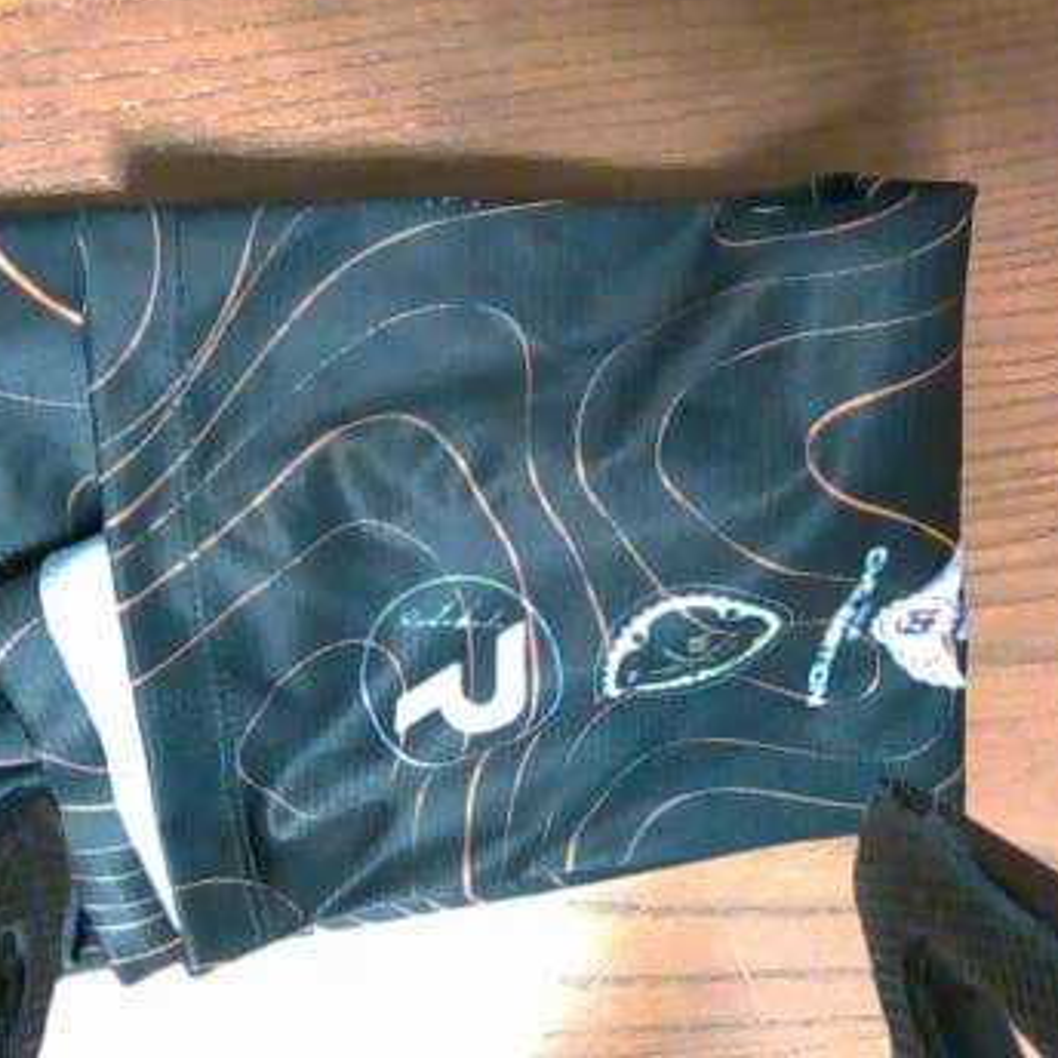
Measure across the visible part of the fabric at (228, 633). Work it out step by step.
Actual size ≈ 17.0 cm
Edges: (197, 211), (252, 944)
Apparent size = √((252 - 197)² + (944 - 211)²) = 735 px
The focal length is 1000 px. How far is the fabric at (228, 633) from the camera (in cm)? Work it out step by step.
Distance = focal length · actual size / apparent size = 1000 · 17.0 / 735 = 23.1 cm
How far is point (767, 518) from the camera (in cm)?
21.0
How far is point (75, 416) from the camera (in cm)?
20.9
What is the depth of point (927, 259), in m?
0.19
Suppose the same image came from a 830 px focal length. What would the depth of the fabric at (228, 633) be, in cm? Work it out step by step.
Distance = focal length · actual size / apparent size = 830 · 17.0 / 735 = 19.2 cm
